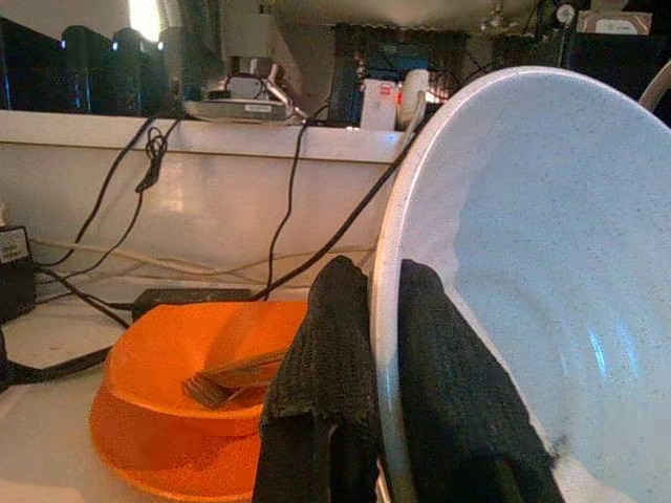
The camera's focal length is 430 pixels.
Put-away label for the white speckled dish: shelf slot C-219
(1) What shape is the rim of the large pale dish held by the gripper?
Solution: Round and curved
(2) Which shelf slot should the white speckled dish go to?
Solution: Slot C-219
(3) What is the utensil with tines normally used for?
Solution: Eating
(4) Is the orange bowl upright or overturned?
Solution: Upright
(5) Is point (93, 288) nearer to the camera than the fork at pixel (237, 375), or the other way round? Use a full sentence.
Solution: Of the fork at pixel (237, 375) and point (93, 288), the one in front from the camera's view is the fork at pixel (237, 375).
